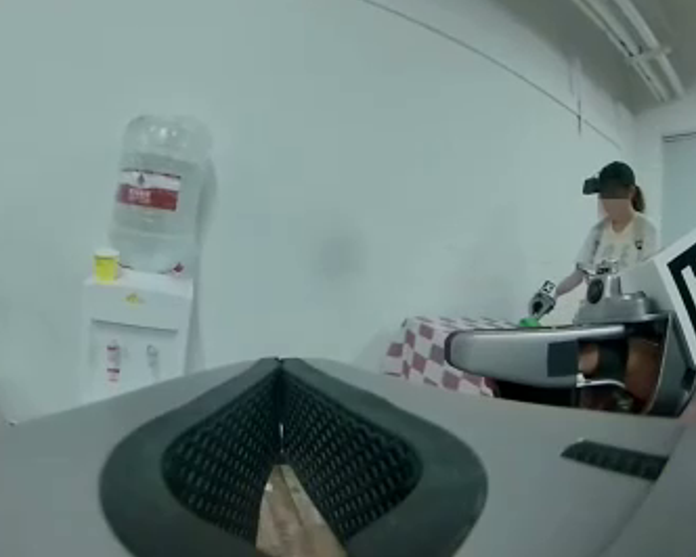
In camera coordinates, the surface at (189, 68) has a depth of 87.8 centimeters.
Seen from the camera, the surface at (449, 99) lies further off than the surface at (66, 199) by about 62.5 centimeters.
Between the surface at (502, 30) and the surface at (208, 321), the lens is nearest to the surface at (208, 321).
The surface at (271, 354) appears at a camera distance of 125.0 centimeters.
As far as I can tell, the surface at (61, 170) is 76.0 centimeters from the camera.
